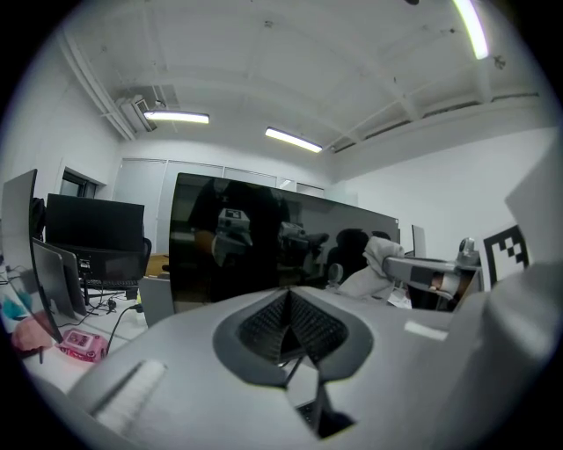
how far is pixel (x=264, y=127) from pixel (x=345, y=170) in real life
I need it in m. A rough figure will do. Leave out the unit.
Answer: 2.4
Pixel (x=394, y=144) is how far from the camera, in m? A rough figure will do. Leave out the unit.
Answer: 2.1
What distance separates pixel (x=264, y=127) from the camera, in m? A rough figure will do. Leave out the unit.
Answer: 2.8
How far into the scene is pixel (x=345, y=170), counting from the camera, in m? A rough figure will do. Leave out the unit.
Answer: 3.3
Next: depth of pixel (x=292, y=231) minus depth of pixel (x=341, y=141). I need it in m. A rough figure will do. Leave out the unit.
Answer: -2.9
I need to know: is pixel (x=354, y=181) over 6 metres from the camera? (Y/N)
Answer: N
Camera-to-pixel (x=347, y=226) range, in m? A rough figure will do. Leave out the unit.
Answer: 0.3
